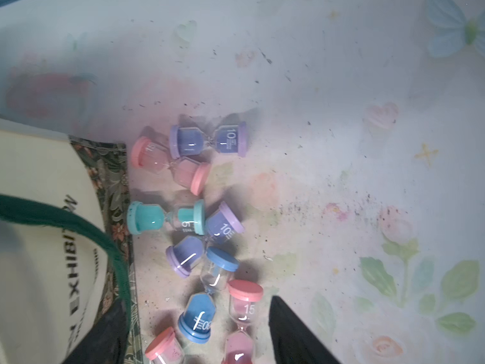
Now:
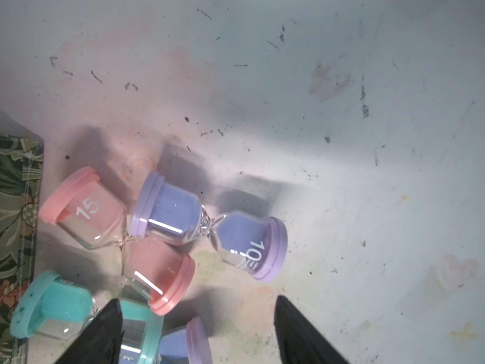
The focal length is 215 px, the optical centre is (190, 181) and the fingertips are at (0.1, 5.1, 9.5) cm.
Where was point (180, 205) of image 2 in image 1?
[190, 134]
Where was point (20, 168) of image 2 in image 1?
[117, 157]
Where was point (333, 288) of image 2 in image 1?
[306, 157]
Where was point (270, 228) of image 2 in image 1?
[238, 125]
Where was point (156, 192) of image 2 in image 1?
[177, 132]
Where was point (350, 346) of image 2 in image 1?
[343, 194]
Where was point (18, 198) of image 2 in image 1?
[118, 173]
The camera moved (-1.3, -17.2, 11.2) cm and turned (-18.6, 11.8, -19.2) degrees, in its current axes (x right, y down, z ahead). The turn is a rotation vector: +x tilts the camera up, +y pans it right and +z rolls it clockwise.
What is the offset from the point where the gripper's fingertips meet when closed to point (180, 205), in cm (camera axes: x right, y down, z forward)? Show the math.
In image 1: (190, 134)
Lens distortion: small
Without the rotation = (190, 134) rotated by (18.6, -11.8, 19.2) degrees = (173, 47)
Disparity in y = 47 - 205 = -158 px
Pixels from centre = 47 - 181 = -134 px
Depth = (focal length * move down - pixels from centre * move ahead) / disparity = (215 * (-17.2) - (-134) * 11.2) / (-158) = (-3698 - (-1500.8)) / (-158) = -2197.2 / (-158) = 13.9 cm
Right of the camera ≈ -0.6 cm
Down from the camera ≈ 1.4 cm
From the fingertips = (right, down, depth) - fingertips = (-0.6, 1.4, 13.9) - (0.1, 5.1, 9.5) = (-0.7, -3.7, 4.4) cm
Would closing now pinch that exact spot? no
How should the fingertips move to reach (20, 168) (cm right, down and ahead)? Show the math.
In image 1: (117, 157)
Lens distortion: small
Without the rotation = (117, 157) rotated by (18.6, -11.8, 19.2) degrees = (79, 37)
Disparity in y = 37 - 168 = -131 px
Pixels from centre = 37 - 181 = -144 px
Depth = (focal length * move down - pixels from centre * move ahead) / disparity = (215 * (-17.2) - (-144) * 11.2) / (-131) = (-3698 - (-1612.8)) / (-131) = -2085.2 / (-131) = 15.9 cm
Right of the camera = (x - centre x) * depth / focal length = (20 - 190) * 15.9 / 215 = -12.6 cm
Down from the camera = (y - centre y) * depth / focal length = (168 - 181) * 15.9 / 215 = -1.0 cm
From the fingertips = (right, down, depth) - fingertips = (-12.6, -1.0, 15.9) - (0.1, 5.1, 9.5) = (-12.7, -6.1, 6.4) cm
Would closing now pinch that exact spot? no
